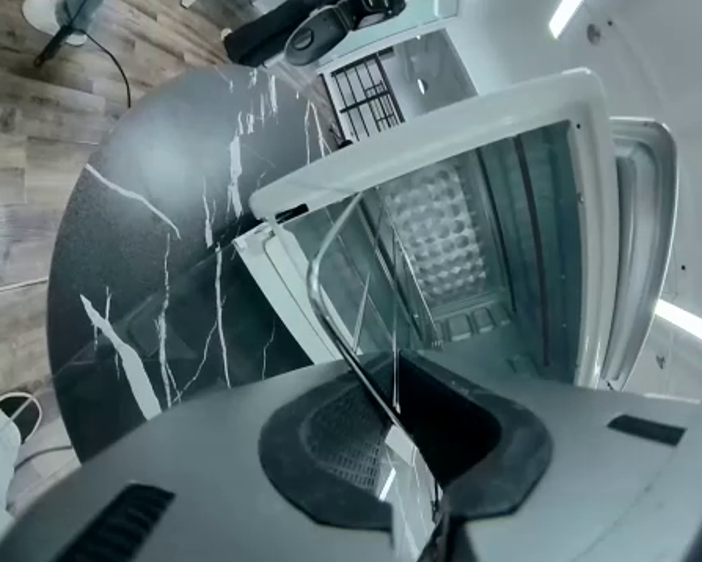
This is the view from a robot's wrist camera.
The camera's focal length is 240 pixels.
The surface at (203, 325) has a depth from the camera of 129 millimetres.
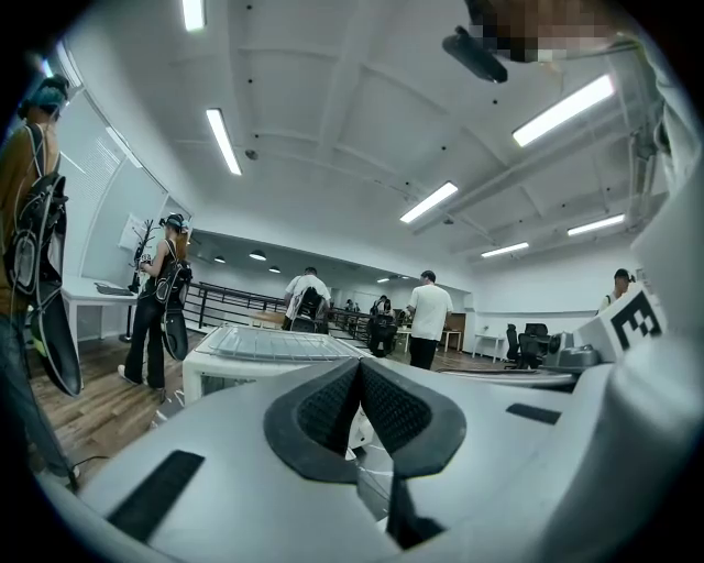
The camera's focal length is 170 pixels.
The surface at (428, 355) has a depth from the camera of 2054 millimetres.
